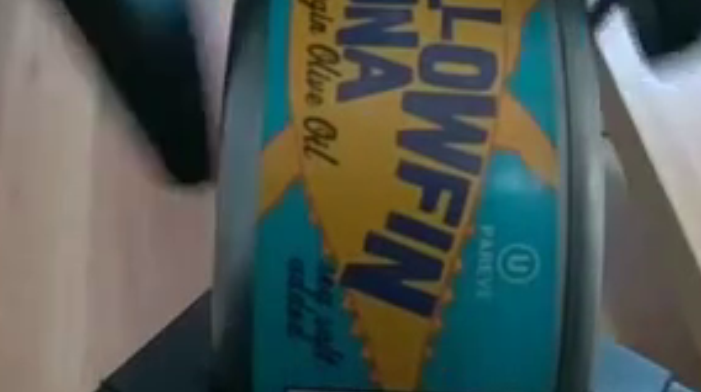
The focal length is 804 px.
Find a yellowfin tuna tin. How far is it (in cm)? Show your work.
Position in the image: (413, 218)
Endpoints: (218, 219), (601, 235)
Apparent size = √((601 - 218)² + (235 - 219)²) = 383 px
Physical size ≈ 3.4 cm
Distance = focal length · physical size / apparent size = 804 · 3.4 / 383 = 7.1 cm
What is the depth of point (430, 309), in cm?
7.1
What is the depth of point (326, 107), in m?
0.073
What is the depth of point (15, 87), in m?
0.238
